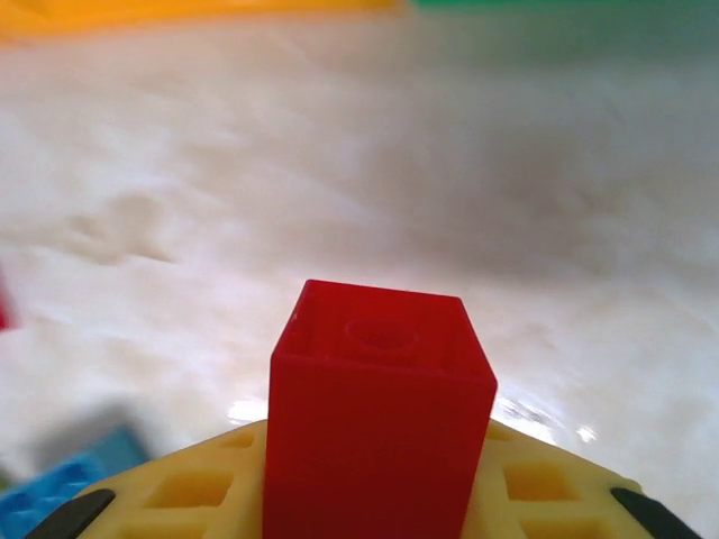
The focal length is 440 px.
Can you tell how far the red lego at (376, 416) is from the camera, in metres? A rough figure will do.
0.06

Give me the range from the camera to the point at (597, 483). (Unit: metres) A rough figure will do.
0.06

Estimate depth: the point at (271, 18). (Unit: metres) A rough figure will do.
0.14

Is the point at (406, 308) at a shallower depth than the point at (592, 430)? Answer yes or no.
Yes.

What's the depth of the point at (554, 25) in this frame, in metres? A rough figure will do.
0.13

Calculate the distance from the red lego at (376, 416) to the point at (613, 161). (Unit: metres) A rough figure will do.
0.11

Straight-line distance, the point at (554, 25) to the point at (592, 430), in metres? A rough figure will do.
0.13

